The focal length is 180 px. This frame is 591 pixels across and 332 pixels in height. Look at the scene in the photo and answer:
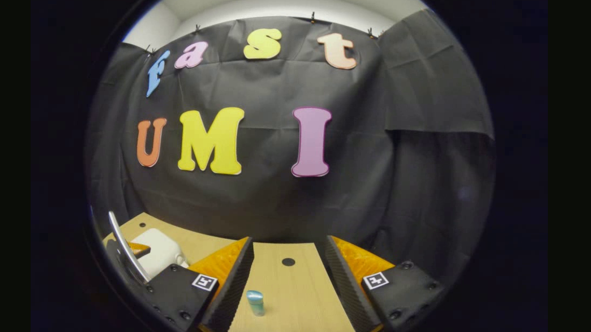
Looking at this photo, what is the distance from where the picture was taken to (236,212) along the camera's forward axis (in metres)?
0.742

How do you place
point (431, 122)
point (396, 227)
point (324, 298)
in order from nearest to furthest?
point (324, 298) < point (431, 122) < point (396, 227)

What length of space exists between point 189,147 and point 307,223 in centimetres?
67.0

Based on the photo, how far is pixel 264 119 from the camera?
70.6 centimetres

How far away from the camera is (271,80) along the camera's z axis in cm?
69.7

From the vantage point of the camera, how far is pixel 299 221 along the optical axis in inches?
30.17

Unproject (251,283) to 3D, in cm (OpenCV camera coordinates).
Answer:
(-14.9, 47.0, 47.6)

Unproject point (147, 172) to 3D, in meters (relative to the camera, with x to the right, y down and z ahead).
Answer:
(-0.796, 0.024, 0.704)

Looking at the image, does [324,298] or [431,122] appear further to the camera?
[431,122]

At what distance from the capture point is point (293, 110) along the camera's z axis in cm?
71.2

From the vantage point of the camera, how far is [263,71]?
0.689 m

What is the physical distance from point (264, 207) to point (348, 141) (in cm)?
49.4

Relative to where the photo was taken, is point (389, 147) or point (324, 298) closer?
point (324, 298)

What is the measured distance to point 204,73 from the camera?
669mm

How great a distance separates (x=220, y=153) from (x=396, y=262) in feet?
3.439

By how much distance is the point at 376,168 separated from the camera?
30.71 inches

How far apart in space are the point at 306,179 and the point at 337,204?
0.197 metres

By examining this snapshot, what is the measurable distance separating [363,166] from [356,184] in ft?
0.333

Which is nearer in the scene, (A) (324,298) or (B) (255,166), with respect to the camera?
(A) (324,298)

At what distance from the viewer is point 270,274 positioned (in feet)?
1.776

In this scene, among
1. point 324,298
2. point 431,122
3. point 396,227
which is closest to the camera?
point 324,298

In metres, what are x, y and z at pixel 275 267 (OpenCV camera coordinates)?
(-0.077, 0.453, 0.591)

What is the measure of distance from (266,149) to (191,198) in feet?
1.489
